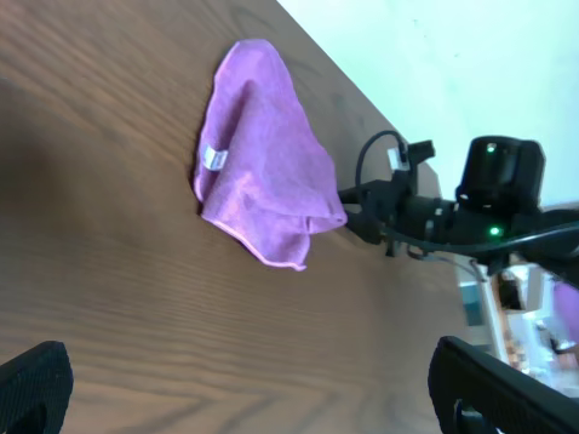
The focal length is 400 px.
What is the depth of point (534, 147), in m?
0.380
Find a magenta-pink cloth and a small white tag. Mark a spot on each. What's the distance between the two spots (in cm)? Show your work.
Magenta-pink cloth: at (265, 180), depth ≈ 36.5 cm
Small white tag: at (213, 158), depth ≈ 36.4 cm
Difference across the image ≈ 5.2 cm
Depth difference = 36.5 - 36.4 = 0.1 cm
Distance = sqrt(difference across the image^2 + depth difference^2) = sqrt(5.2^2 + 0.1^2) = 5.2 cm
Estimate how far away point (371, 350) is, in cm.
52.3
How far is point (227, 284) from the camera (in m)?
0.348
